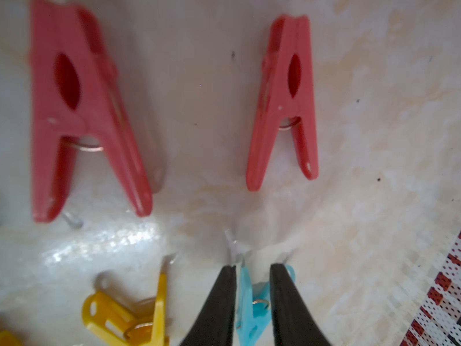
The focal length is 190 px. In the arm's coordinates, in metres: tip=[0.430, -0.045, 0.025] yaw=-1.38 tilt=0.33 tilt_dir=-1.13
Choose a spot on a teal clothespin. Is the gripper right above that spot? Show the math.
Teal clothespin: at (244, 287)
Going straight down, the gripper lands at: (246, 267)
Gap right in the picture: about -0.002 m
Gap up in the picture: about -0.008 m
Picture right, in the arm's axes = (cos(yaw), sin(yaw)) = (cos(-1.38), sin(-1.38)) = (0.190, -0.982)
Picture up, in the arm's axes = (-sin(yaw), cos(yaw)) = (0.982, 0.190)
Move = gap right * picture right + gap up * picture up = -0.002 * (0.190, -0.982) + (-0.008) * (0.982, 0.190) = (-0.008, 0.000) m
Goal = tip + move = (0.430, -0.045) + (-0.008, 0.000) = (0.422, -0.045) m
Length of the move = sqrt((-0.008)^2 + 0.000^2) = 0.008 m
Lined up (within 0.02 m)? 0.008 < 0.02, so yes
